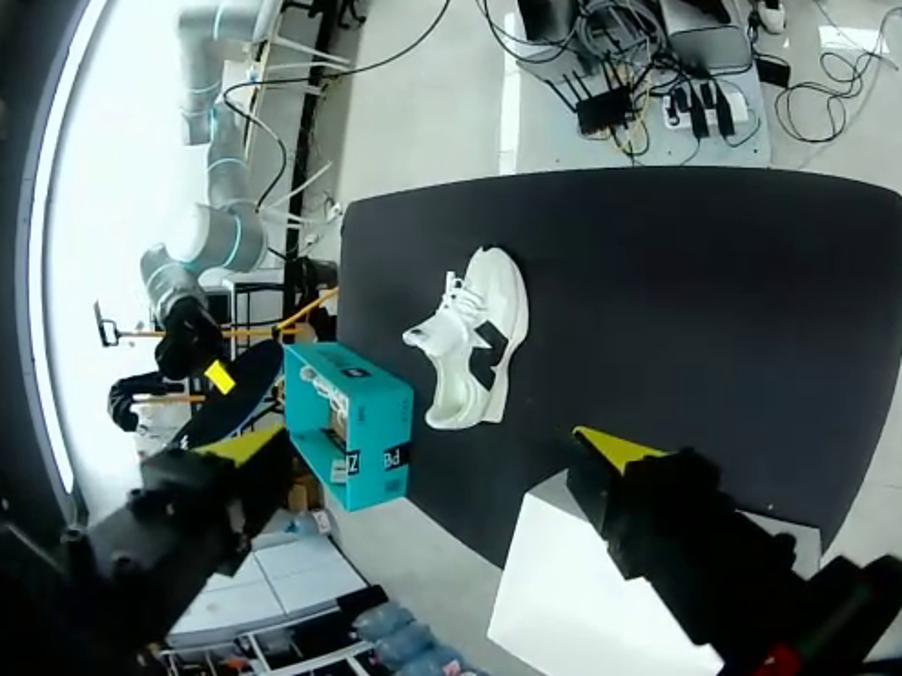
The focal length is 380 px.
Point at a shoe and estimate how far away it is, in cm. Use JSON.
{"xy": [476, 330], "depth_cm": 55.4}
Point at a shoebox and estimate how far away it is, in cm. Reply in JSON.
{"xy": [367, 416], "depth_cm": 72.7}
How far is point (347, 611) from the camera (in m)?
2.187
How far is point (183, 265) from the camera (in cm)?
57.0
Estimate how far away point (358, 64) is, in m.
2.704
